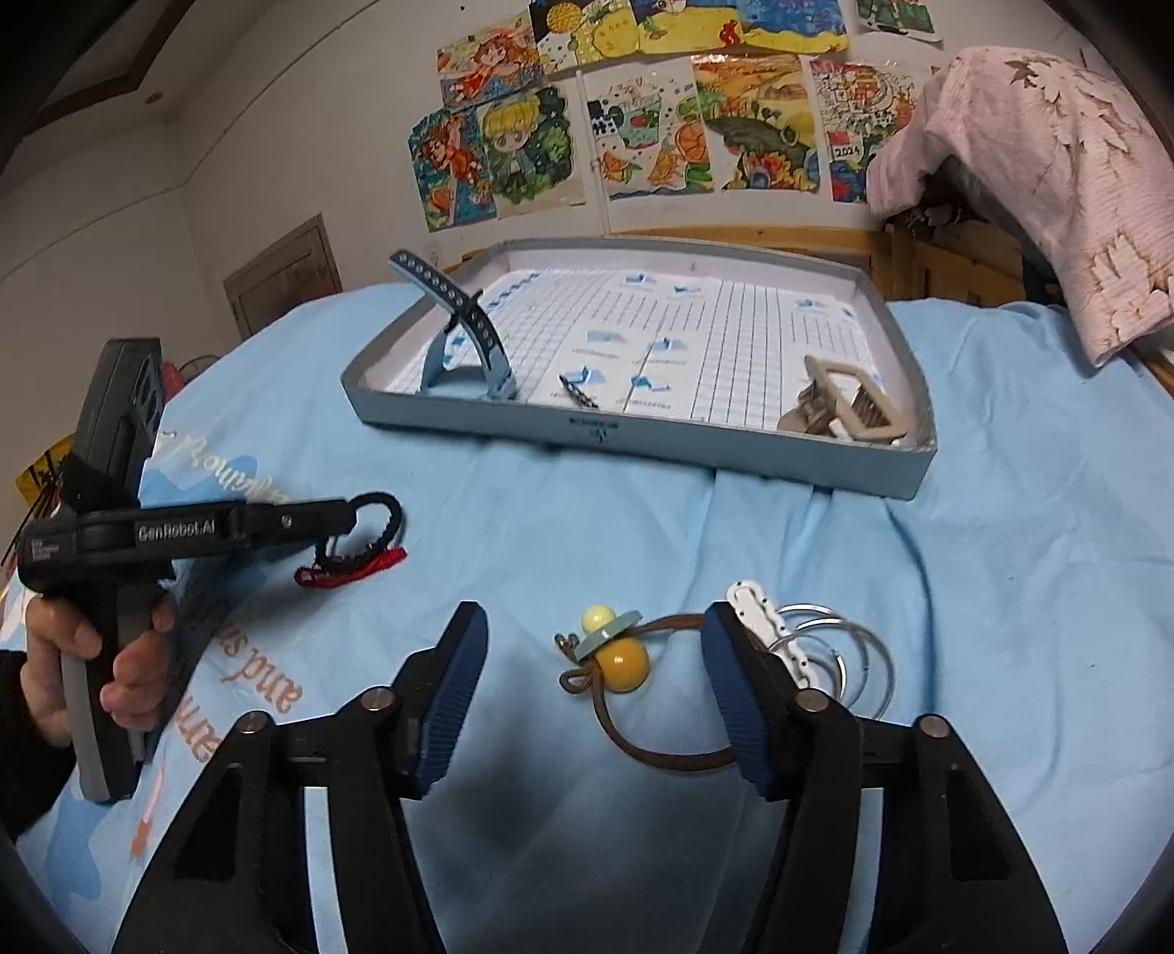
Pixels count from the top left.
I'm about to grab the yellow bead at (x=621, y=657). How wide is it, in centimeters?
About 1.5 cm

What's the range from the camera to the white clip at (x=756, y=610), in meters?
About 0.138 m

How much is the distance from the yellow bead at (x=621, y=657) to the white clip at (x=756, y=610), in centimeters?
About 4.7 cm

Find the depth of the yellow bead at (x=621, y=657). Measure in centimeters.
About 13.0 cm

